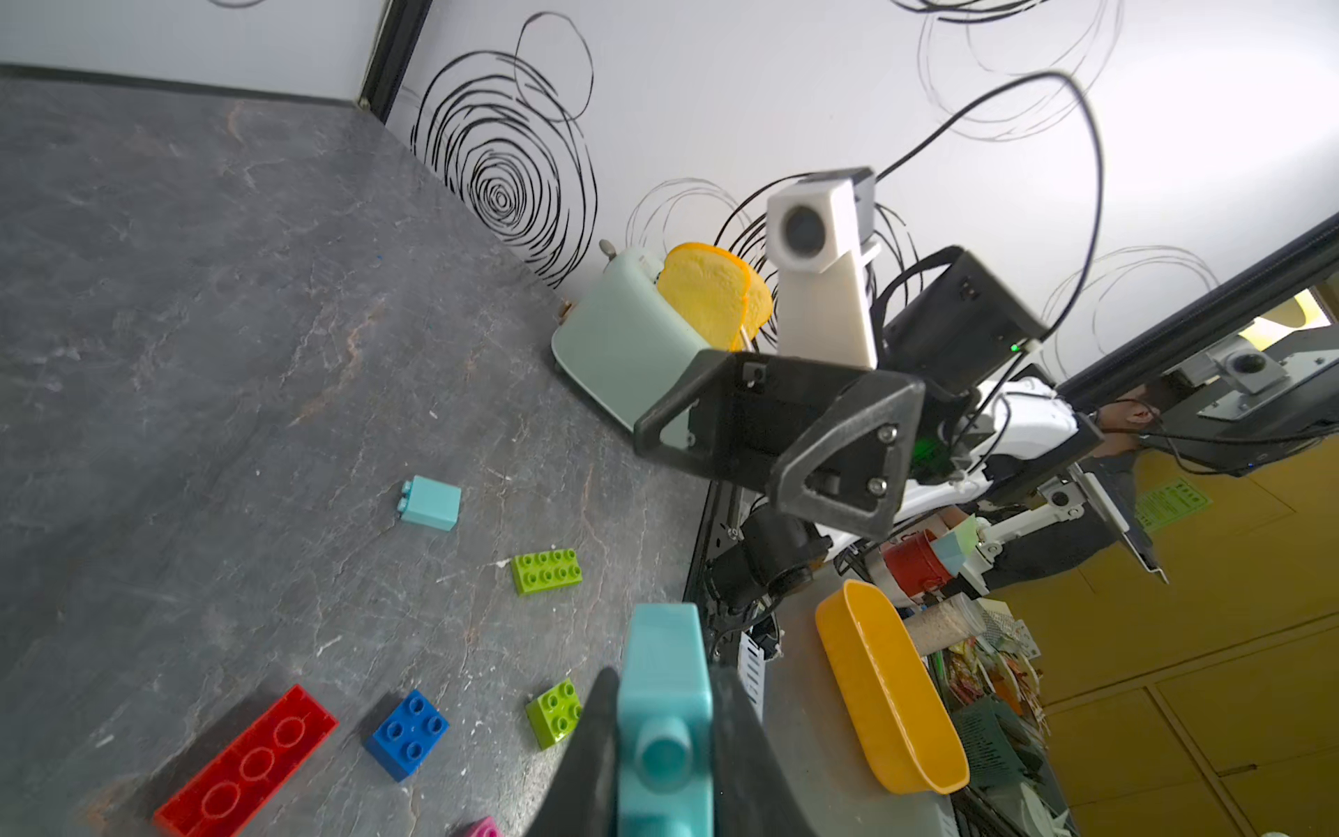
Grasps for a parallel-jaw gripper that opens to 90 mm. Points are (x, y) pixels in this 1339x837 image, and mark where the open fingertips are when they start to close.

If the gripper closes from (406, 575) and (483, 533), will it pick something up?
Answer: No

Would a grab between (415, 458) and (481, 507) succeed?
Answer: No

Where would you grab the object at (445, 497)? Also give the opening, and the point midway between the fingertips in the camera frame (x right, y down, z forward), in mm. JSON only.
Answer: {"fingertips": [[415, 466], [448, 551]], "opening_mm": 76, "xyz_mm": [-194, 67, 389]}

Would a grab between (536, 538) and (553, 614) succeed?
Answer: Yes

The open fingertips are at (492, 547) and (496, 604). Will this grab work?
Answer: No

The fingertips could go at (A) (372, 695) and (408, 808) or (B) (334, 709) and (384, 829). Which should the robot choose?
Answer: A

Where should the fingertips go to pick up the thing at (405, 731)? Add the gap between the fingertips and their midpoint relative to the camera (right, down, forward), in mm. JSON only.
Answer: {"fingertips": [[373, 704], [434, 769]], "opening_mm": 53, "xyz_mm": [-162, 183, 289]}

